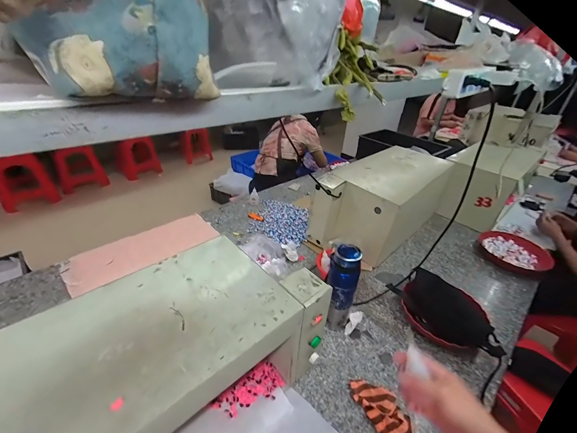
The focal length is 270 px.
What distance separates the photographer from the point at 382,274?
1.020 m

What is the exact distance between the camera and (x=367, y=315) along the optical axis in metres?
0.855

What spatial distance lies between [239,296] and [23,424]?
1.050 feet

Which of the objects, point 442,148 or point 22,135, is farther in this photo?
point 442,148

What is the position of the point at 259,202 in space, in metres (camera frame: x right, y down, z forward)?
(-0.152, -0.071, 1.400)

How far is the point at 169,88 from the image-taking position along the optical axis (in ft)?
0.647

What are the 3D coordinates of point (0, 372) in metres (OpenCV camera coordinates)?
(-0.417, 0.226, 0.391)

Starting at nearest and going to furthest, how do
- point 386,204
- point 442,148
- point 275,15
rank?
point 275,15
point 386,204
point 442,148

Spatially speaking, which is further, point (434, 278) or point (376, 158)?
point (376, 158)

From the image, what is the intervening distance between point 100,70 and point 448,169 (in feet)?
4.546

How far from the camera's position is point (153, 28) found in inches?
6.51

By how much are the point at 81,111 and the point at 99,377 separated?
38.6cm

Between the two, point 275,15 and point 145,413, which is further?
point 145,413

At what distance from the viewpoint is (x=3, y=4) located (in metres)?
0.130

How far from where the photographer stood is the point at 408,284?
0.894 meters

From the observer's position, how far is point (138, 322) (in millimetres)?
468

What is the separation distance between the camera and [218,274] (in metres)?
0.573

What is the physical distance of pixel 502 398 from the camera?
3.069 ft

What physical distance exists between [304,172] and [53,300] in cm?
147.7

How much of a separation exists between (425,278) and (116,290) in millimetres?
882

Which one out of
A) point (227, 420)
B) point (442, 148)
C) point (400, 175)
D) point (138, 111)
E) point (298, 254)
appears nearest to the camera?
point (138, 111)

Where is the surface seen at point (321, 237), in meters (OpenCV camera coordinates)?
(0.134, 0.087, 1.091)

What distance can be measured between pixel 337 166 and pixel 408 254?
32.50 inches
